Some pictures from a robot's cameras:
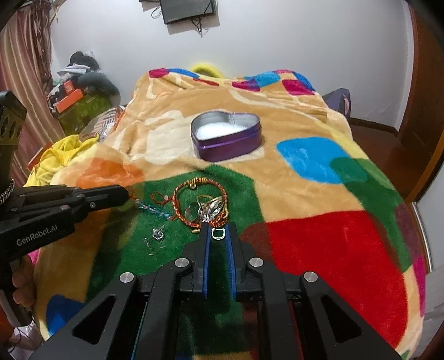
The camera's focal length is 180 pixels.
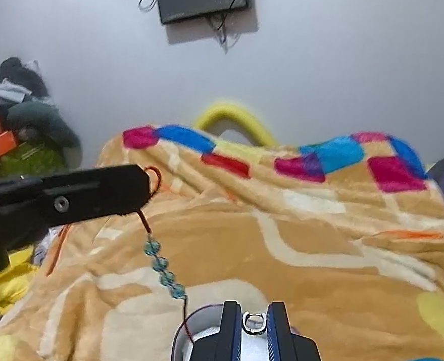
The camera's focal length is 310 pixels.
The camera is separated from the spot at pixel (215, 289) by 0.287 metres.
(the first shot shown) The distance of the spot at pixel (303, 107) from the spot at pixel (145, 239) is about 0.462 metres.
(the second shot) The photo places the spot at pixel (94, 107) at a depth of 1.585 metres.
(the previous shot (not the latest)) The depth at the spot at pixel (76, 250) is 0.111 metres.
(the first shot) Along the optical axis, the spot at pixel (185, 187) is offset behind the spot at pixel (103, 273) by 0.078 metres.
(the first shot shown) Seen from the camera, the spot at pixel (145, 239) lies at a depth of 0.136 metres.
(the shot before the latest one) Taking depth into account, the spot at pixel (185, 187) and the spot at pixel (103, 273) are 0.120 metres apart.
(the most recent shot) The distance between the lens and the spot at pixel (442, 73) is 1.061 metres.
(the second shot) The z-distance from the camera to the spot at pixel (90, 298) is 0.301 metres.
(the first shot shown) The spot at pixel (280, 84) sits 0.591 metres from the camera.
